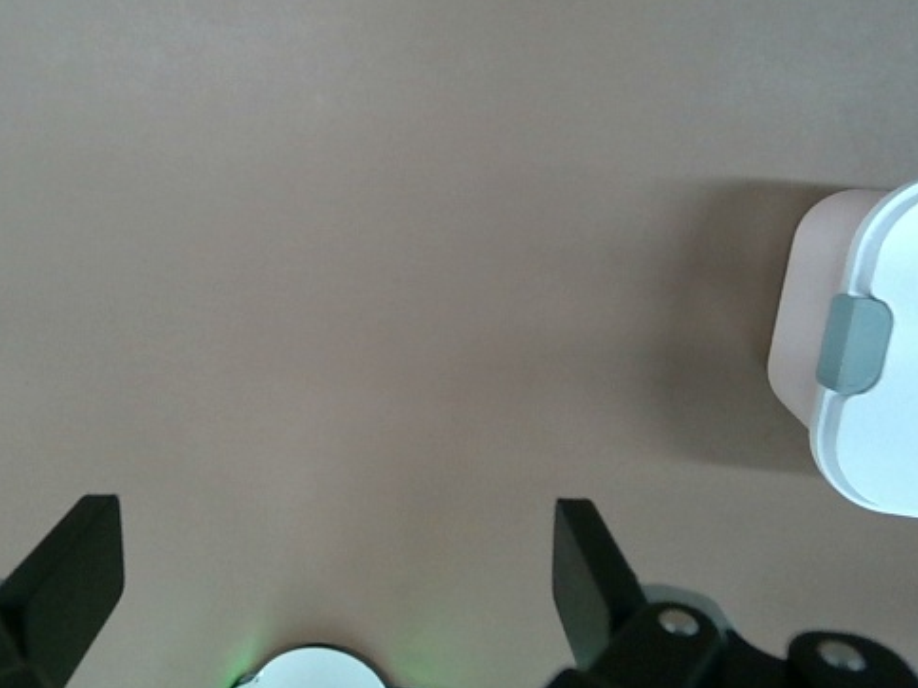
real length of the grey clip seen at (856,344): 7 centimetres
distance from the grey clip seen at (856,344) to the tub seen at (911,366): 5 centimetres
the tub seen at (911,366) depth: 49 centimetres
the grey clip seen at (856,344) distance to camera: 48 centimetres
